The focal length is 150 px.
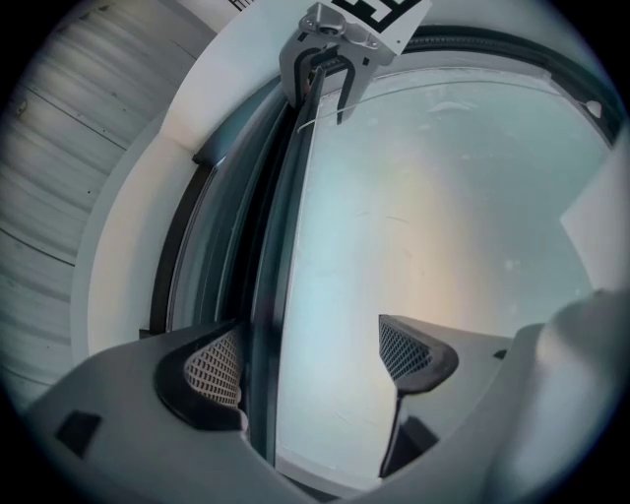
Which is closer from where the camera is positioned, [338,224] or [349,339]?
[349,339]

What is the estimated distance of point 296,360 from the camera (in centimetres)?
14.6

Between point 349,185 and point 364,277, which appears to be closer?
point 364,277

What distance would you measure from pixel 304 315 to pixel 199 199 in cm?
78.0

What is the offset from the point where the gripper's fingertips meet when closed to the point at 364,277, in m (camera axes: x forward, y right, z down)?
(0.031, 0.041, -0.026)

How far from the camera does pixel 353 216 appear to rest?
16.7 cm

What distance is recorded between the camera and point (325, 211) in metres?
0.189

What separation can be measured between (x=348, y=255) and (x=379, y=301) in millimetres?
56

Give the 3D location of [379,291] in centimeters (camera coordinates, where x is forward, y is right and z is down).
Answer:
(13.0, 6.1, 4.0)

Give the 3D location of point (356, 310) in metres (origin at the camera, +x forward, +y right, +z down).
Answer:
(0.135, 0.041, 0.059)

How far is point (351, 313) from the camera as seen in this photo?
0.446ft

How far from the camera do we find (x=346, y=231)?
0.166 m

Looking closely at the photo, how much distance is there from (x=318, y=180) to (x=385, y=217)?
0.384ft

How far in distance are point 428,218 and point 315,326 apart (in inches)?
6.36

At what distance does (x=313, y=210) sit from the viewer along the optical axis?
19.9 centimetres

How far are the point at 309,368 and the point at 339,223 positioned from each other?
16.8 centimetres

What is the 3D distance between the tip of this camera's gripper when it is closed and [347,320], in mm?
39

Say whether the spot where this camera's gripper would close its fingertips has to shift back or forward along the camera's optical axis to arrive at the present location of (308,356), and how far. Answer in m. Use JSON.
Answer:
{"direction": "forward", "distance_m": 0.031}

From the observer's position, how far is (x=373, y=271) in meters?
0.138

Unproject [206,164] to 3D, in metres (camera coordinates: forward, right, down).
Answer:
(0.642, -0.590, -0.462)

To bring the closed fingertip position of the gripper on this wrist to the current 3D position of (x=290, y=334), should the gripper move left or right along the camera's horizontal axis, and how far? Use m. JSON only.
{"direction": "left", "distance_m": 0.036}

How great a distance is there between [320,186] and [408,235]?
0.448ft

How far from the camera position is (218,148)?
54.7 cm

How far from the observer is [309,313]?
157 millimetres

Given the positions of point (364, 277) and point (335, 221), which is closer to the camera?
point (364, 277)
